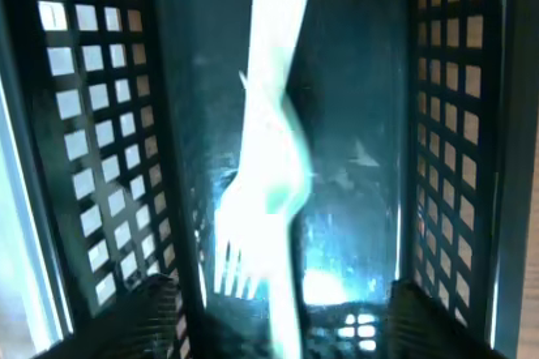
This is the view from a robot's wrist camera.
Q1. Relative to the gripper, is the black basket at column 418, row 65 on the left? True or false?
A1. False.

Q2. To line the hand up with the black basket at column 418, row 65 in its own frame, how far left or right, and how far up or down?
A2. Right 0.052 metres, then up 0.035 metres.

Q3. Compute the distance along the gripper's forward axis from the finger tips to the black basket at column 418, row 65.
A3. 0.088 metres.

